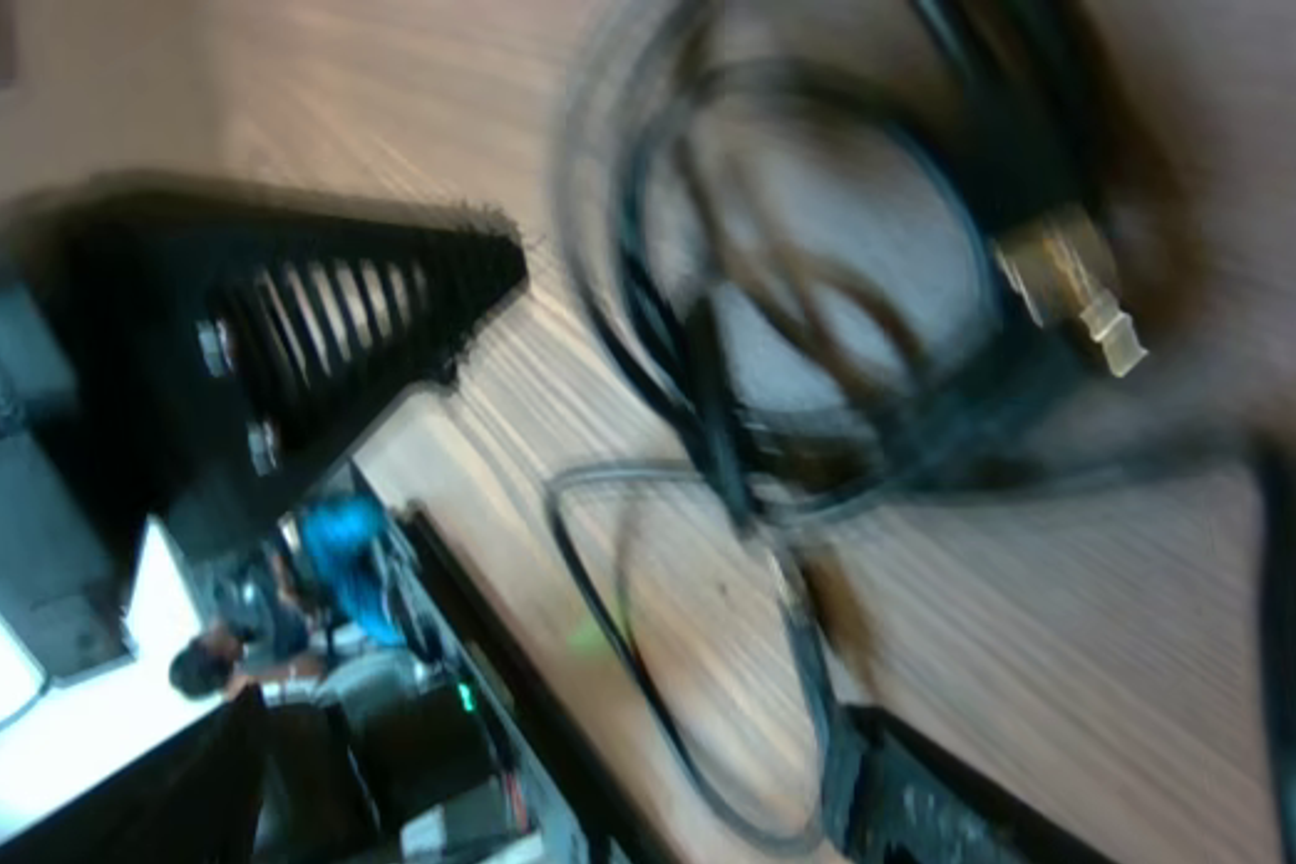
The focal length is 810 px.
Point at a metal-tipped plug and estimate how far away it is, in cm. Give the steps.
Pixel: (1053, 256)
Opposite edges: (1033, 224), (1127, 370)
Span in pixels = sqrt((1127 - 1033)**2 + (370 - 224)**2) = 174 px
Real span ~ 2.6 cm
Distance = focal length * real span / span in pixels = 810 * 2.6 / 174 = 12.1 cm
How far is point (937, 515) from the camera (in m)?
0.158
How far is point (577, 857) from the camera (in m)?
0.354
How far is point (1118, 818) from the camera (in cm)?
14.5
